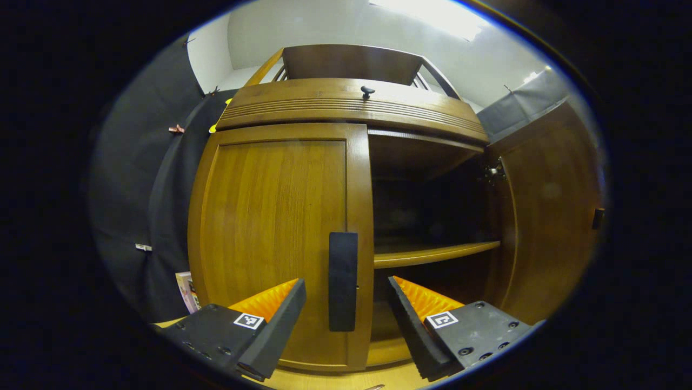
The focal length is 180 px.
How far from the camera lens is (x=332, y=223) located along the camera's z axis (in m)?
0.214

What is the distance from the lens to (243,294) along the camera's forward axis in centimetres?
17.7

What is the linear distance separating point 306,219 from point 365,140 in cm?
15.2

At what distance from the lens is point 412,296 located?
0.101 meters

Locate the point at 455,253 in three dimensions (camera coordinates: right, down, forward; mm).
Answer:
(200, 115, 248)

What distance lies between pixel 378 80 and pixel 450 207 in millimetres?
680

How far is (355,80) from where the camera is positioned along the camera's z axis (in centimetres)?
28.8

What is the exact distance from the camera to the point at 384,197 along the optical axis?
22.51 inches

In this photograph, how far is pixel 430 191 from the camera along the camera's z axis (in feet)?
1.758

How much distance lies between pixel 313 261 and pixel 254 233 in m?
0.089

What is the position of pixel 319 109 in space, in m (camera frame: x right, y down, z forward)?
(-0.040, -0.166, 0.254)

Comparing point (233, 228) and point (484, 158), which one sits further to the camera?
point (484, 158)

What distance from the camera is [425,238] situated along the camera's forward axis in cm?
52.9

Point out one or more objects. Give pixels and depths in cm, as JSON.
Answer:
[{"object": "shoe cabinet", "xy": [351, 105], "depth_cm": 26.0}]

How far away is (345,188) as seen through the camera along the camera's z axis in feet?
0.740

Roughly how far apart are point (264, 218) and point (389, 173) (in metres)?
0.394

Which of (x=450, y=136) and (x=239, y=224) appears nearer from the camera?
(x=239, y=224)

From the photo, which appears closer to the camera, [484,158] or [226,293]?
[226,293]
